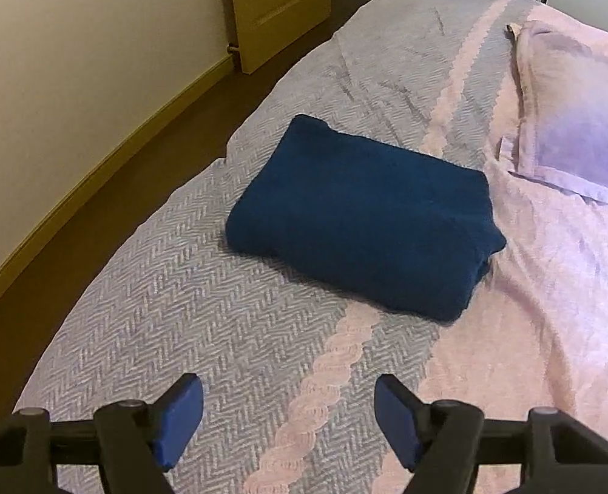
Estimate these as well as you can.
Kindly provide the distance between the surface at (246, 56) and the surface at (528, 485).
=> 185.5 centimetres.
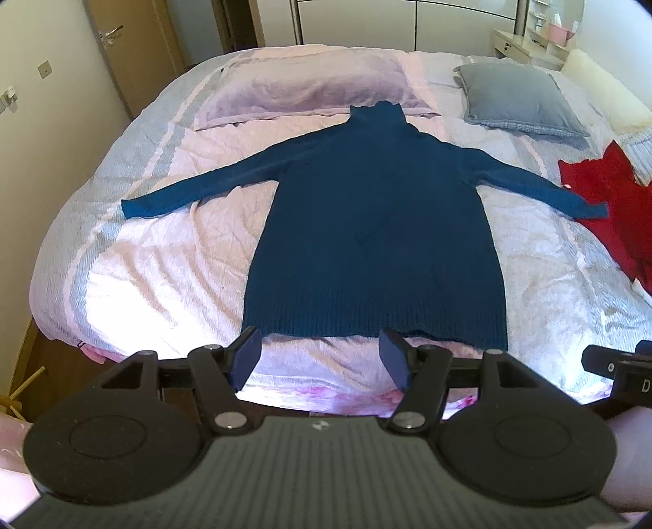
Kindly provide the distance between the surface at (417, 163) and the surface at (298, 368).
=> 51.7 centimetres.
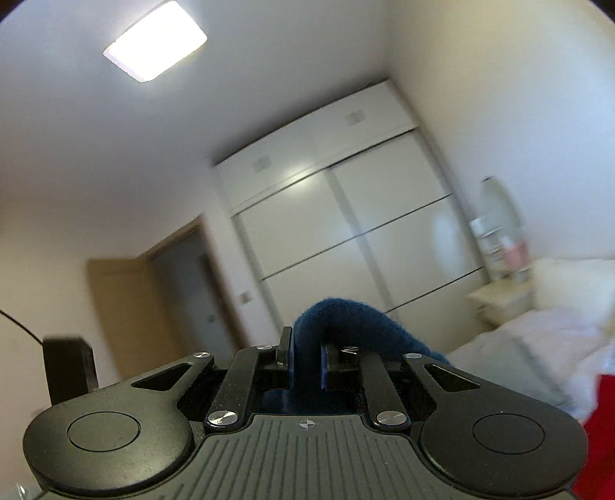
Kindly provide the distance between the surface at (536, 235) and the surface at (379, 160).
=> 126.7 centimetres.
